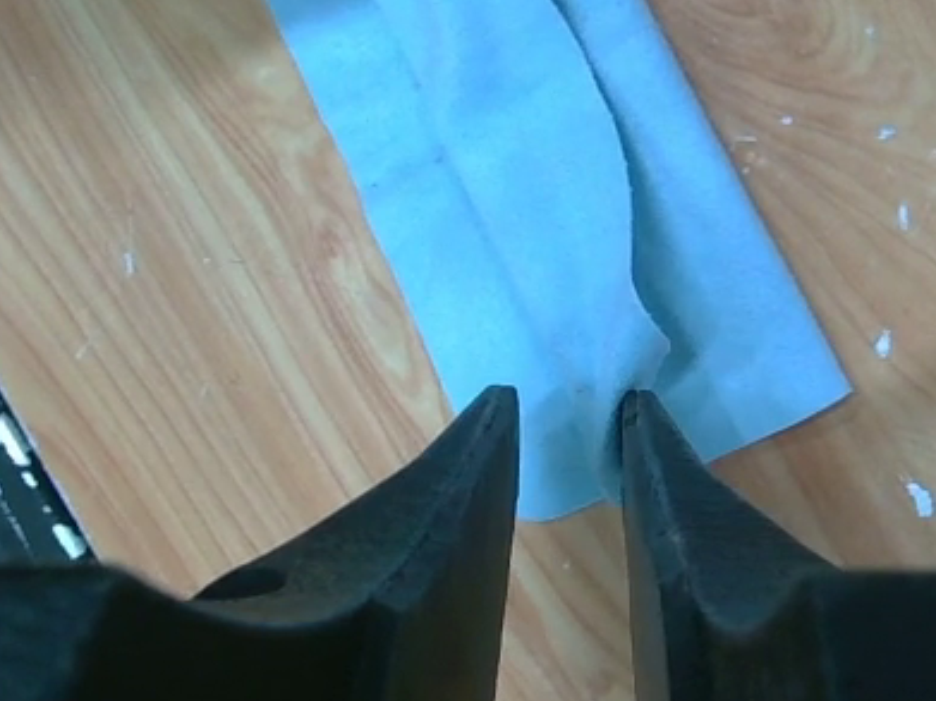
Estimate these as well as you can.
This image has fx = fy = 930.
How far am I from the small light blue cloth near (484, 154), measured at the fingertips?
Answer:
Distance is 47 mm.
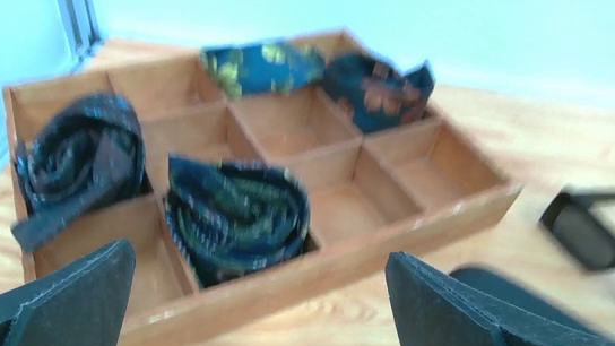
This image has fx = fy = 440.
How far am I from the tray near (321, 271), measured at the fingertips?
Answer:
Distance is 144 mm.
